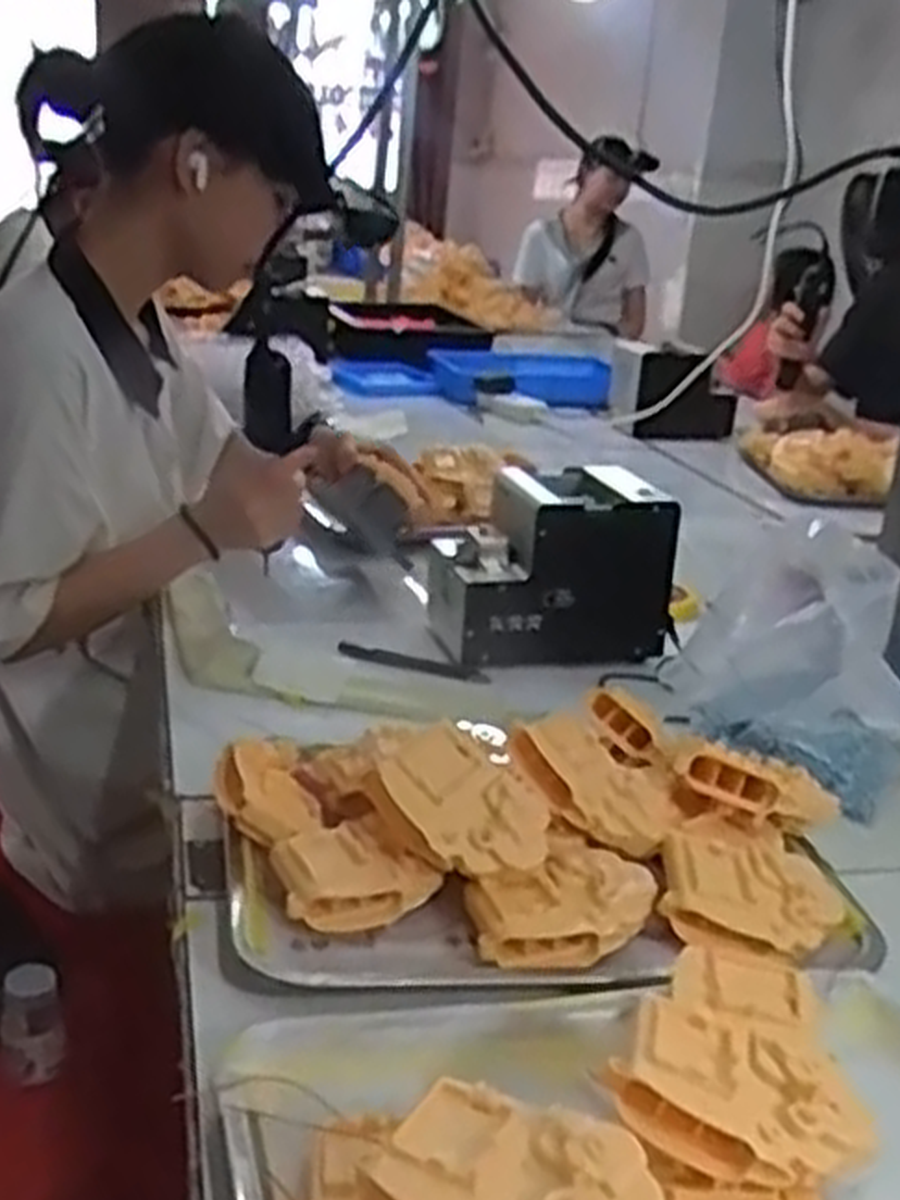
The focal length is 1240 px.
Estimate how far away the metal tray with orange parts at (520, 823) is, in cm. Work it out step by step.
Edge pixels: (228, 885), (836, 811)
Real size ≈ 35.3 cm
Size in pixels = √((836 − 228)² + (885 − 811)²) = 612 px
Depth = focal length × real size / size in pixels = 1240 × 35.3 / 612 = 71.5 cm
